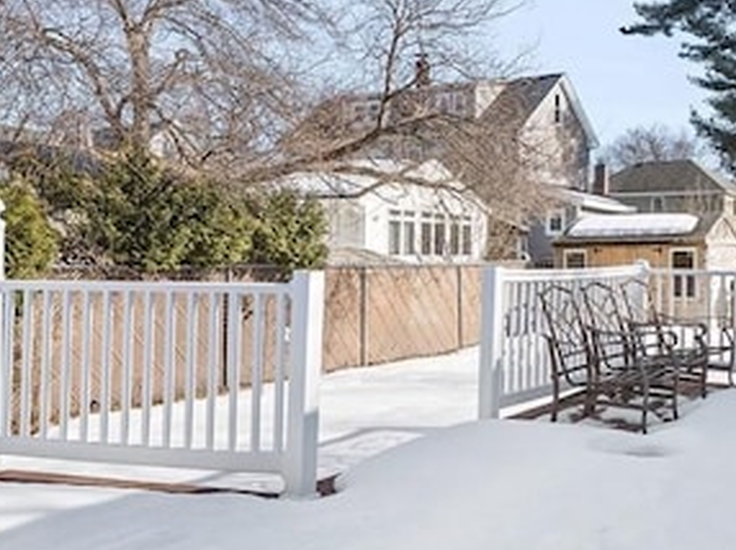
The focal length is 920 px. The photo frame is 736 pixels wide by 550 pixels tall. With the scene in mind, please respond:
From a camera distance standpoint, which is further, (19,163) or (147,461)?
(19,163)

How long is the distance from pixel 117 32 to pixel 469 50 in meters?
3.83

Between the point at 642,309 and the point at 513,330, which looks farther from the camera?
the point at 642,309

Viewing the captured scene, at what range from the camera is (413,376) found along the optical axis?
953 cm

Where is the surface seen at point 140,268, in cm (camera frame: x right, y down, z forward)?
(-198, -6, 874)

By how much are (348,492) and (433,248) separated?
18158mm

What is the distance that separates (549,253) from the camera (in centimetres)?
2745

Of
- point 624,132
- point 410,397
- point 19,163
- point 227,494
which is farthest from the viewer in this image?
point 624,132

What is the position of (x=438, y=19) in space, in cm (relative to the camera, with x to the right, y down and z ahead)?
(86, -303, 1089)

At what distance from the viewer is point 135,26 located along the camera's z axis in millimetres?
9640

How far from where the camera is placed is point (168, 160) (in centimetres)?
970

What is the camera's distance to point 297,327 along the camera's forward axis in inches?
163

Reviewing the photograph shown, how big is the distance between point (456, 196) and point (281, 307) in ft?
23.6

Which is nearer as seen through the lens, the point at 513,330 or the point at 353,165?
the point at 513,330

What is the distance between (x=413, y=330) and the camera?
39.1 feet

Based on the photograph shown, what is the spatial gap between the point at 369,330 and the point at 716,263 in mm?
17377

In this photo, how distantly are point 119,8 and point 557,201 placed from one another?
18.7 ft

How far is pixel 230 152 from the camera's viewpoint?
32.3 feet

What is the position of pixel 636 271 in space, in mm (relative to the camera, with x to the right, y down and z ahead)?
(2303, -34, 7593)

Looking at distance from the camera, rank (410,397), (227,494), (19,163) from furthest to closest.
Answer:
1. (19,163)
2. (410,397)
3. (227,494)

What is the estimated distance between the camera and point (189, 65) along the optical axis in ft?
32.3

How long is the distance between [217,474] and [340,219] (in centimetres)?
1517

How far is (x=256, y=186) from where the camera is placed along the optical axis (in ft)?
33.1
